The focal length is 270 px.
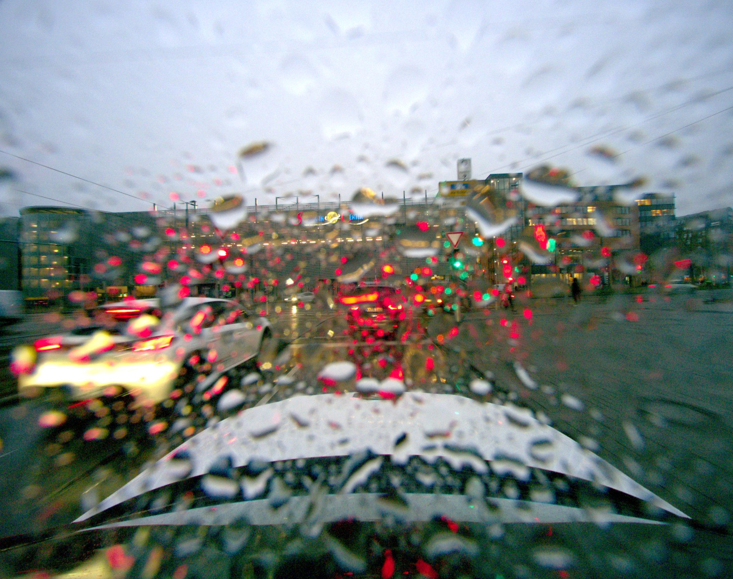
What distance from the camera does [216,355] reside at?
4.16 meters

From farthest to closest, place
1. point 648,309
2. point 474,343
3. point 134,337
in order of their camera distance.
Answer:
point 648,309
point 474,343
point 134,337

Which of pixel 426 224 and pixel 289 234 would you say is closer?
pixel 426 224

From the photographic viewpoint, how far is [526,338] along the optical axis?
7183 mm

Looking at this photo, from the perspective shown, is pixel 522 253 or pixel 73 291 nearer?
pixel 522 253

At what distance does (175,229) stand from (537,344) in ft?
42.0

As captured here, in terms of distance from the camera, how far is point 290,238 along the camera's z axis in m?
67.7

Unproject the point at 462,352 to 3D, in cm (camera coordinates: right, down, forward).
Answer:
(210, 148, 632)

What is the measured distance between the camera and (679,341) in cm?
594

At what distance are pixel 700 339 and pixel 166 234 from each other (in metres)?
94.1

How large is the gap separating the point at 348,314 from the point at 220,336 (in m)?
4.15

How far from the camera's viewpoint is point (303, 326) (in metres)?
11.8

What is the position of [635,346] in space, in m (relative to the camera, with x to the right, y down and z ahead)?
(5.50, 1.21, 5.71)

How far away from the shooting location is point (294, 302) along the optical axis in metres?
32.7

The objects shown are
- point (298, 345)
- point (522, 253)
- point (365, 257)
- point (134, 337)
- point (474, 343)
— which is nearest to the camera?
point (134, 337)

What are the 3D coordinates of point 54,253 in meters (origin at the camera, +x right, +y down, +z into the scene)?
(-80.72, -8.68, 69.88)

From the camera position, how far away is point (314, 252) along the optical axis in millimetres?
67722

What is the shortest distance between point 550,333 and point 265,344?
7.52 meters

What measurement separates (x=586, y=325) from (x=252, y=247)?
12.7 meters

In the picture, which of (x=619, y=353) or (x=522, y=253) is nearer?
(x=619, y=353)

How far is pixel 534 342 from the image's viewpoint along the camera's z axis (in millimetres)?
6674

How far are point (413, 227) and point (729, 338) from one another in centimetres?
959

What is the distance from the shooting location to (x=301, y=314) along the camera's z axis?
671 inches
